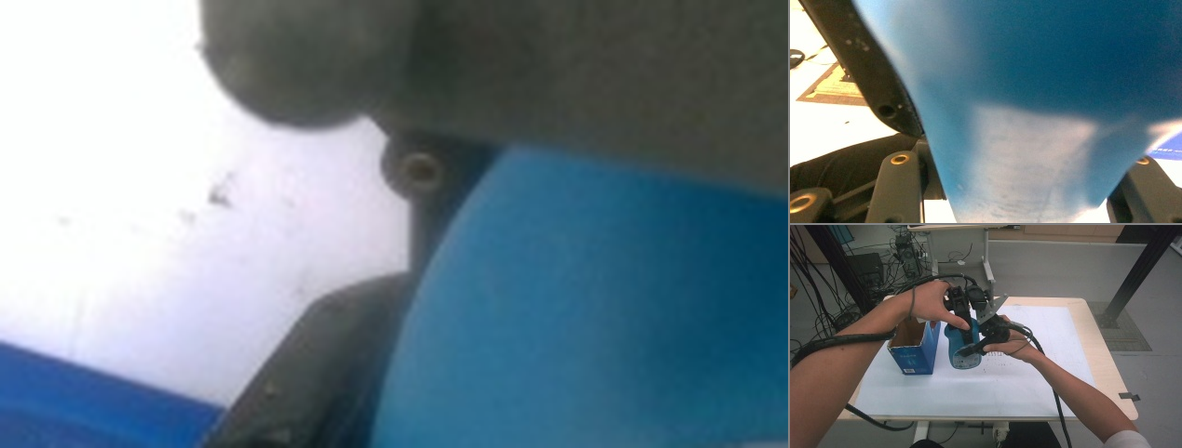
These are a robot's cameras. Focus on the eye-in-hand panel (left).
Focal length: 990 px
**What is the distance between the camera and the blue shoulder @ column 758, row 327? In cm, please. Reply in plain English.**
I'd say 6.1 centimeters.

**Find the depth of the surface at column 116, row 432. In cm, please. Reply in plain English.**
The surface at column 116, row 432 sits about 34.3 centimeters away.

**The surface at column 242, row 373 vs the surface at column 695, row 215, which is nearer the lens? Reply in plain English.**
The surface at column 695, row 215 is nearer.

